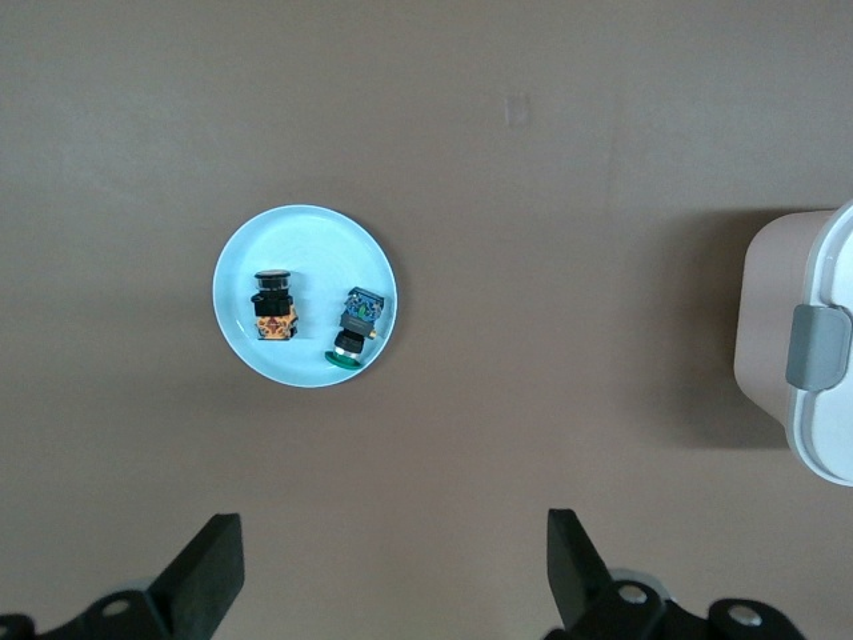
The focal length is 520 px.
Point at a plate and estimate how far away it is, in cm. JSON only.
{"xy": [329, 256], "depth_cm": 52.2}
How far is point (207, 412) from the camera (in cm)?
56.0
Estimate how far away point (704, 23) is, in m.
0.47
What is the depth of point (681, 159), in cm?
49.8
